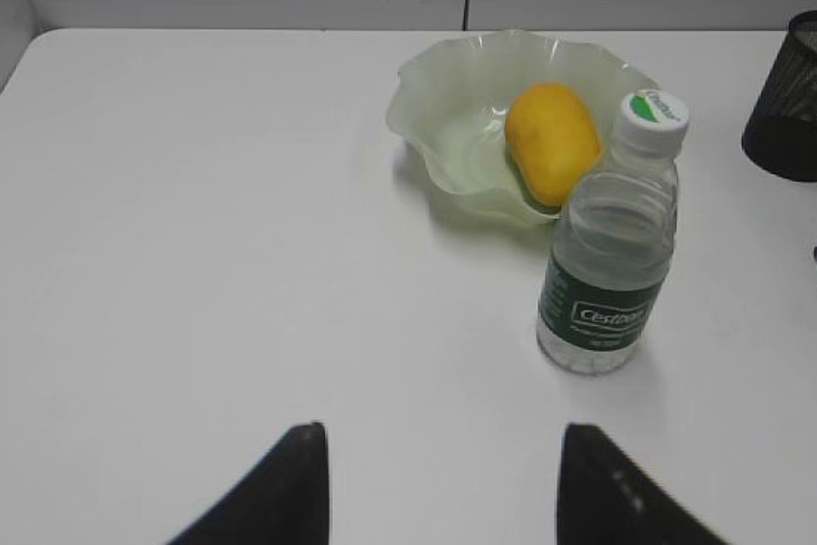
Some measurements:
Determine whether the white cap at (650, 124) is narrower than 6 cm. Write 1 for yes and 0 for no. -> 1
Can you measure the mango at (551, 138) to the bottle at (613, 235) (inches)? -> Around 6.8 in
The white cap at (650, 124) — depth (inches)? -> Around 12.5 in
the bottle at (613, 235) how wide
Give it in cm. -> Around 5.7 cm
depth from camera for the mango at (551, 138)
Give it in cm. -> Around 50.6 cm
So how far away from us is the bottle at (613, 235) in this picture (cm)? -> Around 35.3 cm
